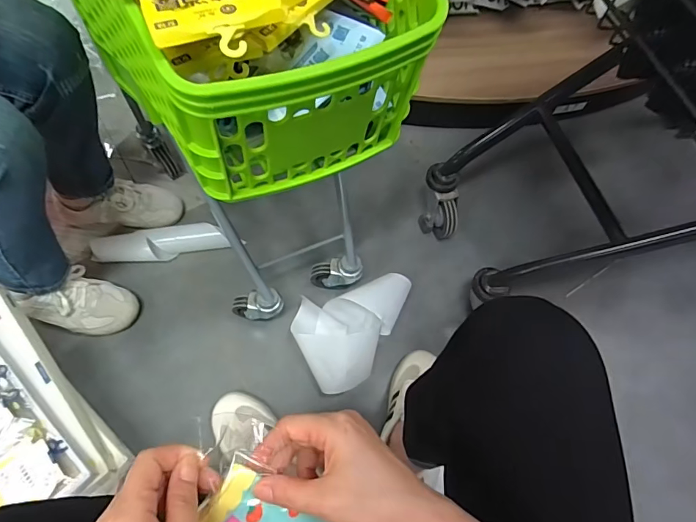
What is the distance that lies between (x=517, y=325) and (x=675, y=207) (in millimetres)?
1055

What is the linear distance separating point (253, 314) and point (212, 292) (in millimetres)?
113

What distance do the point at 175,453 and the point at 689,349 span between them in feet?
3.354

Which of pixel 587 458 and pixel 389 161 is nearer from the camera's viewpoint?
pixel 587 458

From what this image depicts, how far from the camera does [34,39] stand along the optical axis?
505 mm

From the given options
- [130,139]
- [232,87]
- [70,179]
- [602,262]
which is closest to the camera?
[232,87]

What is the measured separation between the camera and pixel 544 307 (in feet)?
1.234

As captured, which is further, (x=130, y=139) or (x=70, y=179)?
(x=130, y=139)

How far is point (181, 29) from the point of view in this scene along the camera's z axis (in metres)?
0.288

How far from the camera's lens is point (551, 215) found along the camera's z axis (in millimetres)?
1023

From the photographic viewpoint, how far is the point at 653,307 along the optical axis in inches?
36.38

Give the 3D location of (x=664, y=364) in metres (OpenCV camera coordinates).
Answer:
(0.644, 0.211, 0.910)

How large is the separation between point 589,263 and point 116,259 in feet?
3.093

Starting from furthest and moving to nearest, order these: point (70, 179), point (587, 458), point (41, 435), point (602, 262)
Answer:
point (602, 262)
point (70, 179)
point (41, 435)
point (587, 458)

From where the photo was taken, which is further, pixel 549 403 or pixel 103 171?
pixel 103 171

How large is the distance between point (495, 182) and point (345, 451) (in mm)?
877

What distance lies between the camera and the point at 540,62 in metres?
1.044

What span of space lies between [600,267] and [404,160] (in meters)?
0.486

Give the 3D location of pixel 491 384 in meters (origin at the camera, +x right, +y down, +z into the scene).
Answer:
(0.127, 0.110, 0.392)

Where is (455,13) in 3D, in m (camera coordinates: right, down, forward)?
(0.286, -0.660, 1.173)

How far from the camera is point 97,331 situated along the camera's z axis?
781 millimetres

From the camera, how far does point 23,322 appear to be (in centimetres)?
63.8

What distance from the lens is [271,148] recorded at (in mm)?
386
